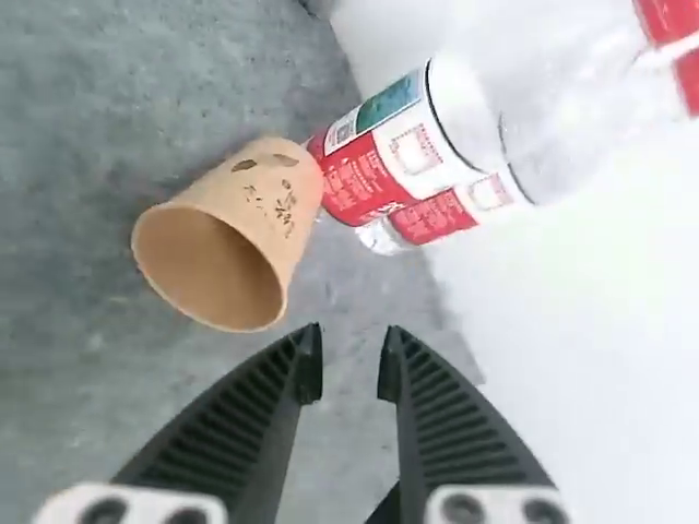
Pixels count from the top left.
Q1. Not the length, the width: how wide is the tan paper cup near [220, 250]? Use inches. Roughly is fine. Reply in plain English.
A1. That'd be about 3 inches.

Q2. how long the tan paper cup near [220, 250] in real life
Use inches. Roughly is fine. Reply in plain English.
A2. Roughly 4 inches.

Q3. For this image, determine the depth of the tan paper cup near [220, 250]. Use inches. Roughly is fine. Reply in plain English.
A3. The camera is 10 inches from the tan paper cup near [220, 250].

